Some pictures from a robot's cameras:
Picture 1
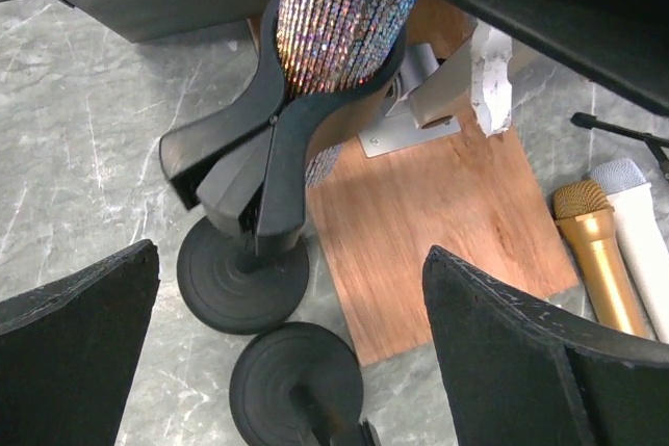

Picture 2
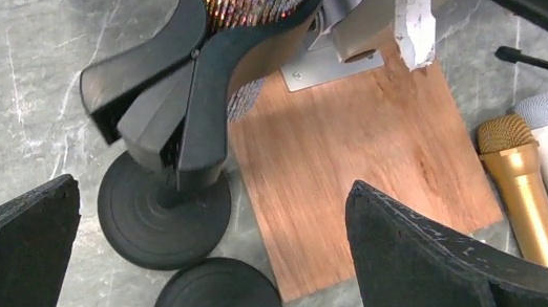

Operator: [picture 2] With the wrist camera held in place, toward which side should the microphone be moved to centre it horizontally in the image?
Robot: left
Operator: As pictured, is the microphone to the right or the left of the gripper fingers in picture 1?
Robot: right
